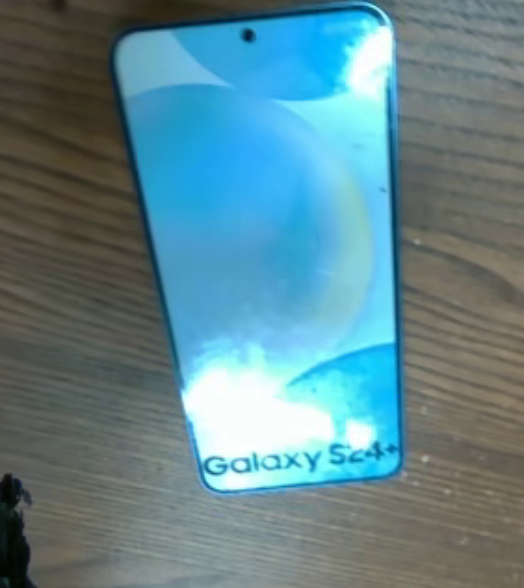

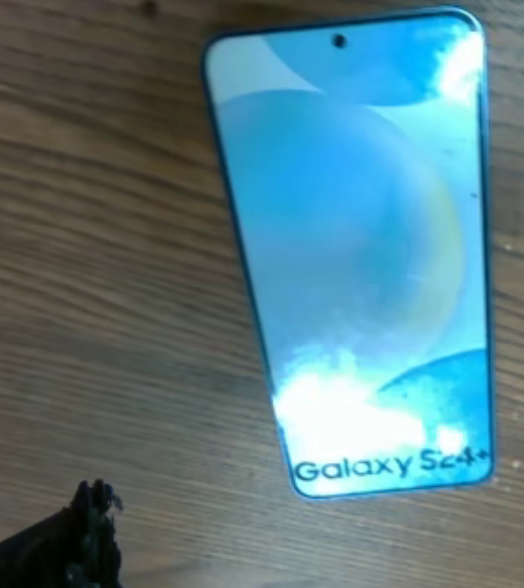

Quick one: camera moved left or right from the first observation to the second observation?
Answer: left
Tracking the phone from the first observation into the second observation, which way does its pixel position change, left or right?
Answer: right
